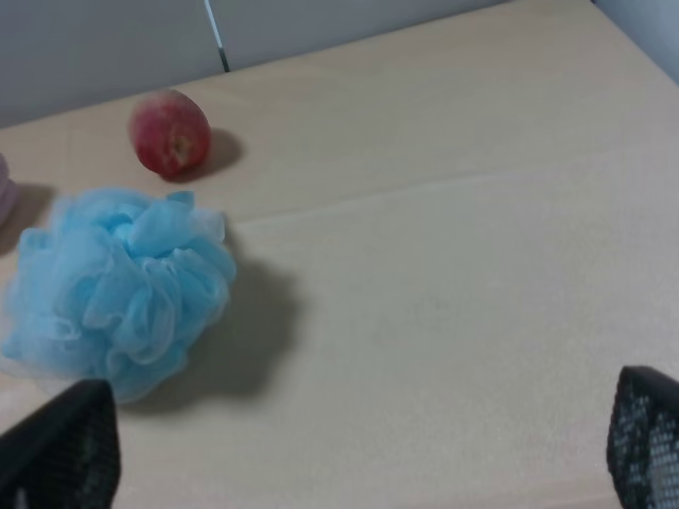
Query: Should the photographer's focus distance for the peach be set farther or nearer compared with that for the blue sponge?
1) nearer 2) farther
Result: 2
Query: Would the blue sponge lead if the blue sponge and the peach got reeled in toward the camera together?
1) no 2) yes
Result: 2
Query: Which way should I slide the picture under the crop box to centre the peach, right or left?
1) left 2) right
Result: 2
